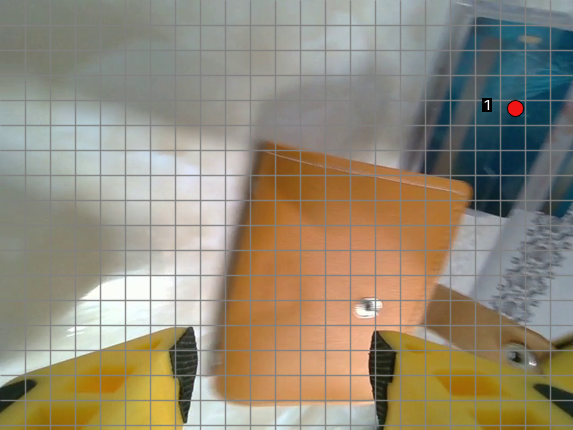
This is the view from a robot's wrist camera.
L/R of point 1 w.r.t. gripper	Right
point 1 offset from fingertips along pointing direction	0.11 m
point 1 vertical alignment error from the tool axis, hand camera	Up by 0.04 m
